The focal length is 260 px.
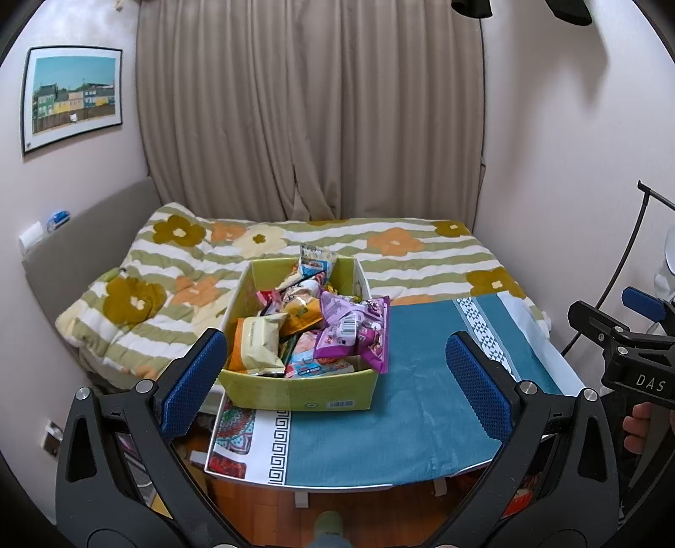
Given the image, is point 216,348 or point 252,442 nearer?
point 216,348

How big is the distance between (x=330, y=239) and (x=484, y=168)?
1.03 meters

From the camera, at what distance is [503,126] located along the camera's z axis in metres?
1.07

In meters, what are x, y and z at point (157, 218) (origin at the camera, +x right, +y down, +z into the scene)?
(-0.977, -0.221, 1.157)

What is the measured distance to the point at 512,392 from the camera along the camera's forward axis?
63 mm

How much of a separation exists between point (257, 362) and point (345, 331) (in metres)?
0.15

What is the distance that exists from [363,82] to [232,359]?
55.77 inches

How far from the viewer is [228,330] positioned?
0.40 meters

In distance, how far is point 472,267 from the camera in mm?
1047

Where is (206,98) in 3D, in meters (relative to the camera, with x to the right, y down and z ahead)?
(-0.762, -0.929, 1.157)

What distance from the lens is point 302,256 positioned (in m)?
0.50

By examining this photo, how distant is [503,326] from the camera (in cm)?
52.4

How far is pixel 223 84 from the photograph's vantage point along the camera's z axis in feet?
3.74

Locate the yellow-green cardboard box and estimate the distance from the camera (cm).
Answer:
(304, 398), 34.7 cm

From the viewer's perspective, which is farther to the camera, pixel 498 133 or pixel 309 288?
pixel 498 133

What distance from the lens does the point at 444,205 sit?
1577 millimetres

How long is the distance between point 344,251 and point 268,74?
3.433 feet
